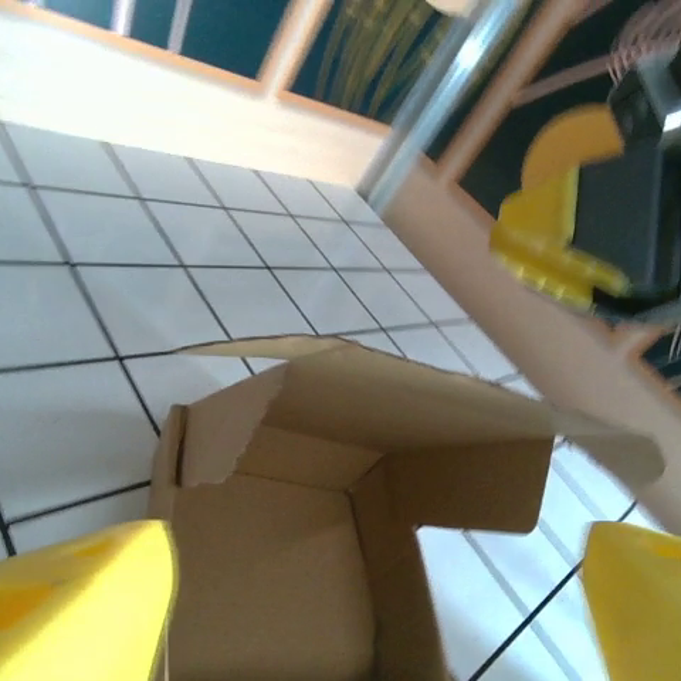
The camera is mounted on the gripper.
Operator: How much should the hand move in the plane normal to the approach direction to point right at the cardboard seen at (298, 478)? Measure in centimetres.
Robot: The gripper should go 5.0 cm left and 18.6 cm down.
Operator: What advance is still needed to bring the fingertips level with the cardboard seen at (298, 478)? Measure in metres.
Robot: Approximately 0.239 m.
